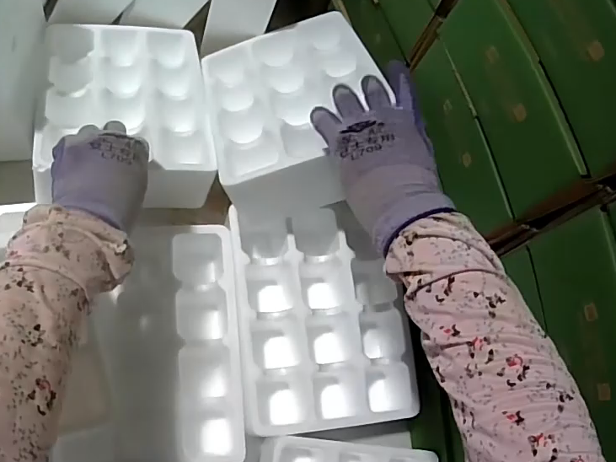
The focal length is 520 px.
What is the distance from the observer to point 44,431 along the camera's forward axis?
22.1 centimetres

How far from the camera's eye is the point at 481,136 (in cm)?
42.5

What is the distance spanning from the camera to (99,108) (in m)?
0.520

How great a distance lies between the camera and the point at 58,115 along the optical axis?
50.7 cm

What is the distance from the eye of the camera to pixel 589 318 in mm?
324

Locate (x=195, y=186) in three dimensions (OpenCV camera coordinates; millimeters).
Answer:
(-114, -47, 524)

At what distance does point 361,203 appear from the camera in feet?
1.280

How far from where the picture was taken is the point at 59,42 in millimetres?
543

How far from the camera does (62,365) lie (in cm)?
25.4

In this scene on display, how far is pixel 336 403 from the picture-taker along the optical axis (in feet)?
1.719

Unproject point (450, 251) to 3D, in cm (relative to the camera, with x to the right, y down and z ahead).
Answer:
(9.3, 1.1, 33.0)

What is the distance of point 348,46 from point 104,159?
317mm

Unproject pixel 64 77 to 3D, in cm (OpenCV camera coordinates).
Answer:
(-26.5, -18.6, 52.8)
